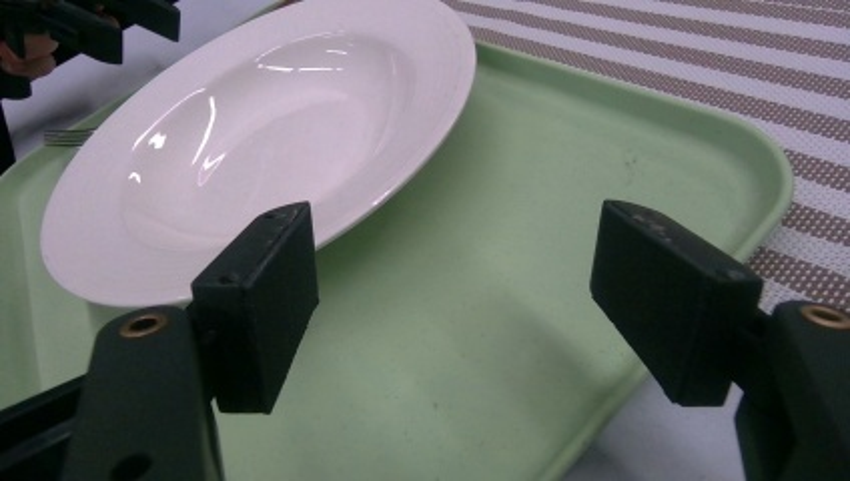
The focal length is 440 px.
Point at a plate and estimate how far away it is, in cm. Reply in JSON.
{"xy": [261, 129], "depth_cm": 26.0}
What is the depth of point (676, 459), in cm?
10.7
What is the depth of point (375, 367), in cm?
14.5
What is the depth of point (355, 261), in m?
0.177
